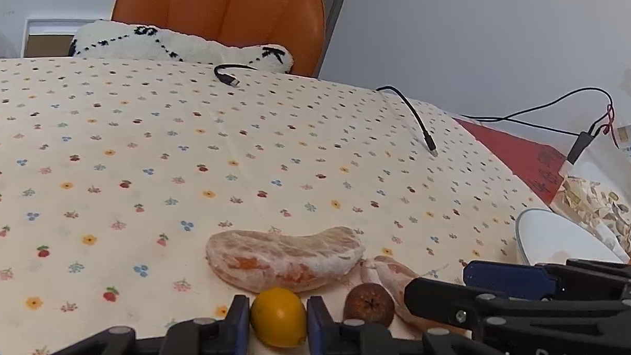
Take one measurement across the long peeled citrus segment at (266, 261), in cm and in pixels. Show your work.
Actual span ≈ 8.1 cm
Edge pixels: (208, 263), (362, 258)
Span in the image = √((362 − 208)² + (263 − 258)²) = 154 px
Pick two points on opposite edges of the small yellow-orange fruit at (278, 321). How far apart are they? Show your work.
Actual span ≈ 2.6 cm
Edge pixels: (278, 287), (278, 349)
Span in the image = 349 − 287 = 62 px
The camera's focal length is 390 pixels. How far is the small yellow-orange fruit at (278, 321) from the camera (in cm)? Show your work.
Distance = focal length × actual span / span in the image = 390 × 2.6 / 62 = 16.4 cm
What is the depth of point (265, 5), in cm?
77.6
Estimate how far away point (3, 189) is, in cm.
18.7
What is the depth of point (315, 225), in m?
0.242
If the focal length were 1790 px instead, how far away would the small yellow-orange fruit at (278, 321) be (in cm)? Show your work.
Distance = focal length × actual span / span in the image = 1790 × 2.6 / 62 = 75.1 cm
